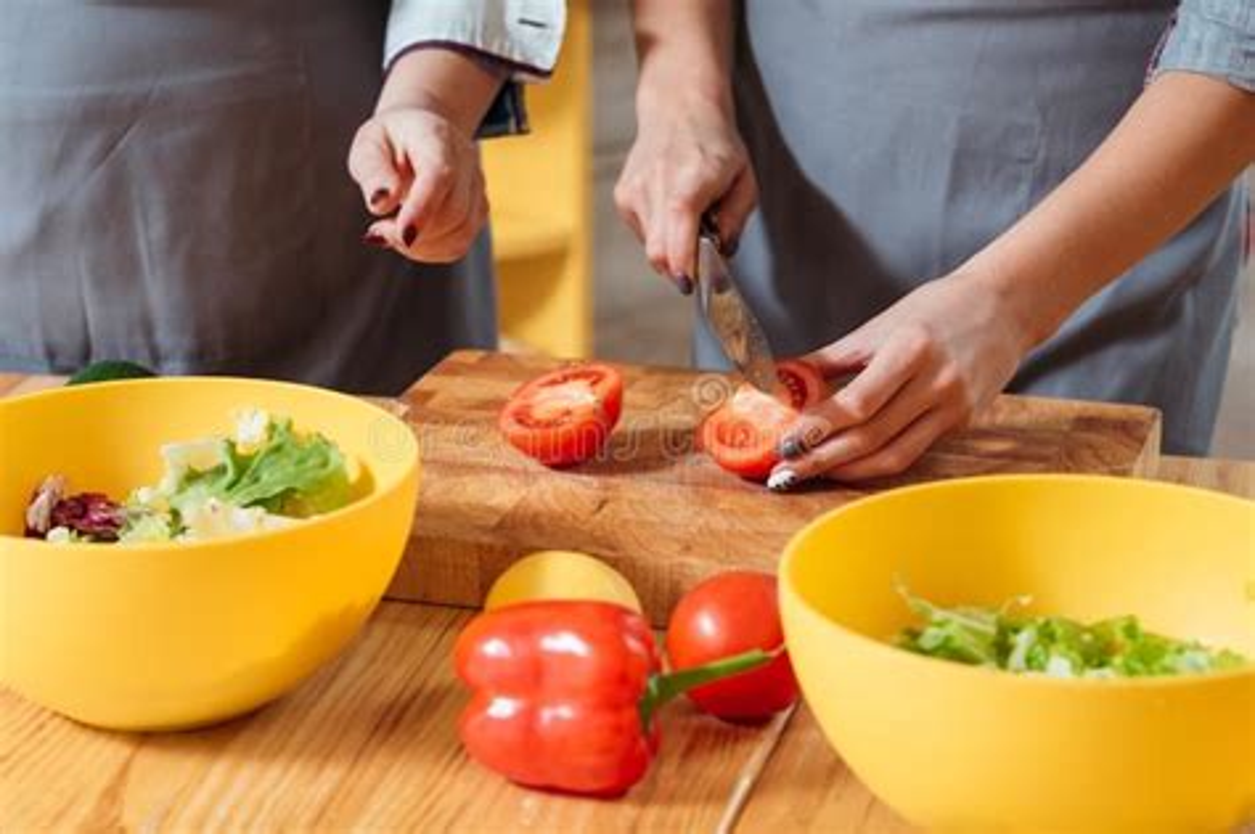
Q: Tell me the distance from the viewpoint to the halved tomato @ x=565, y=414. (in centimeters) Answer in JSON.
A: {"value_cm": 171.2}
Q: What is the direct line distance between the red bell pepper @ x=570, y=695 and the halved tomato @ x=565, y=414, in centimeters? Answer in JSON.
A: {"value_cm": 37.3}
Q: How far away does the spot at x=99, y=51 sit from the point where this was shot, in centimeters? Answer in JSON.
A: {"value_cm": 197.2}
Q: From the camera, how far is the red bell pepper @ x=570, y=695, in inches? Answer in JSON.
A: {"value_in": 53.5}
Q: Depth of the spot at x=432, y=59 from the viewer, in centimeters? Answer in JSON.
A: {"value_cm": 193.9}
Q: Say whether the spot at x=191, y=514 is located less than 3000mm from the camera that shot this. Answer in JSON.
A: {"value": true}
